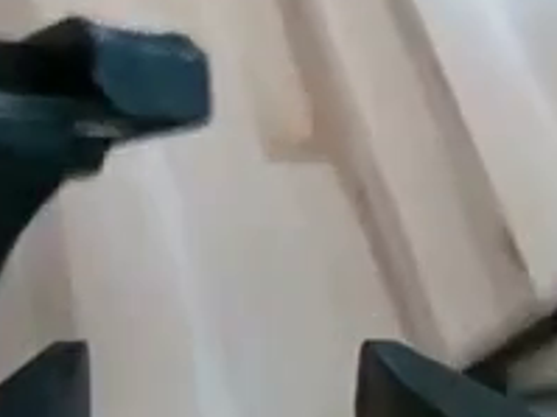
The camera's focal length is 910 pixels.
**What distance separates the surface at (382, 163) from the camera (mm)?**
330 millimeters

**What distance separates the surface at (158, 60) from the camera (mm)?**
181 millimeters

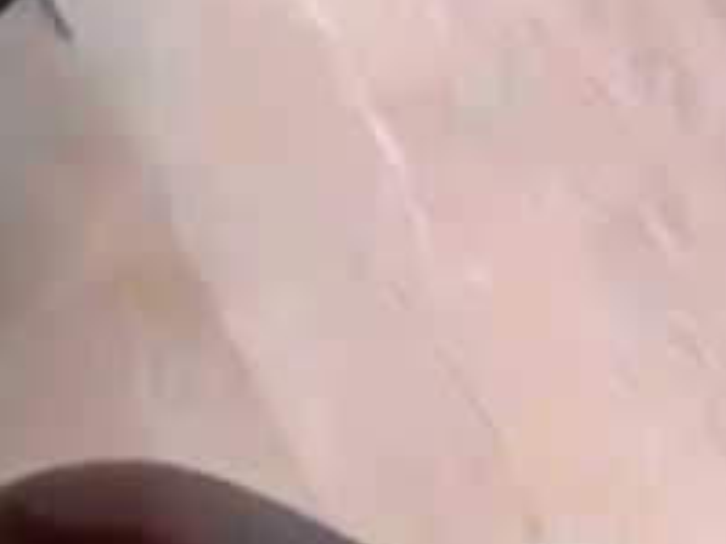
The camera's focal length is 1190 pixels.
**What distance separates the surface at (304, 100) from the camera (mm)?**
186 millimeters

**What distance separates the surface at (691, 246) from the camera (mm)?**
193 millimeters

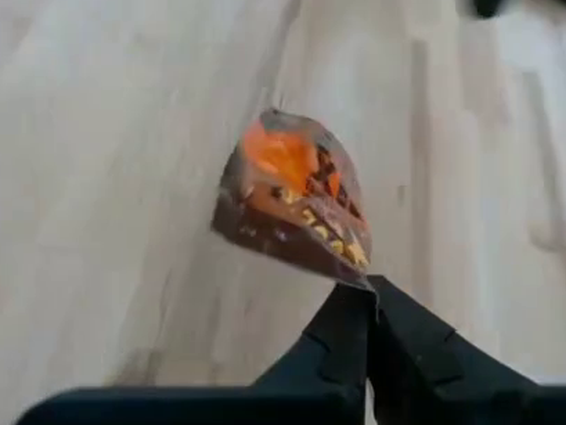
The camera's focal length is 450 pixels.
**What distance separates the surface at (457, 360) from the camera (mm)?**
63 millimeters

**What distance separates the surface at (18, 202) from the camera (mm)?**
196 millimeters

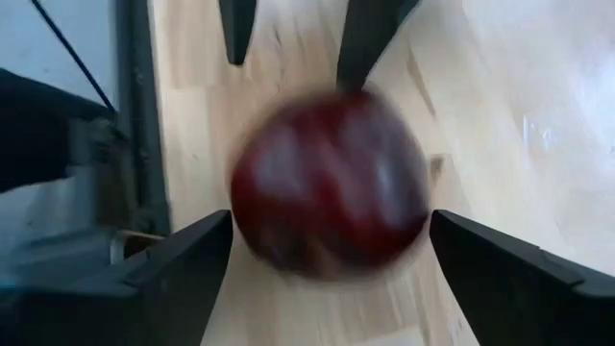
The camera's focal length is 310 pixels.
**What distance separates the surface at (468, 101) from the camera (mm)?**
170 millimeters

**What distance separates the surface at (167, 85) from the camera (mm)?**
158 millimeters

